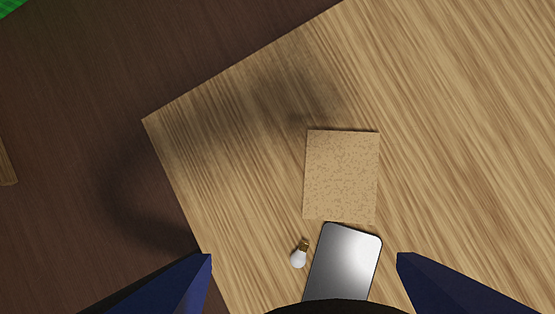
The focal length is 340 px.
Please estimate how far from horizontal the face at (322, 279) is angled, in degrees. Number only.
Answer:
0
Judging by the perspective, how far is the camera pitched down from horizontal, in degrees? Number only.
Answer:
79
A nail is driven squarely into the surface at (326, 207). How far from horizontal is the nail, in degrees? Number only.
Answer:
90
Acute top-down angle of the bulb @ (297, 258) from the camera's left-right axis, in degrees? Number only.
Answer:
66
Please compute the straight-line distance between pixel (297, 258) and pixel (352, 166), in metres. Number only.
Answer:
0.134
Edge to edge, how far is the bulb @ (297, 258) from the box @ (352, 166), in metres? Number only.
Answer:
0.029
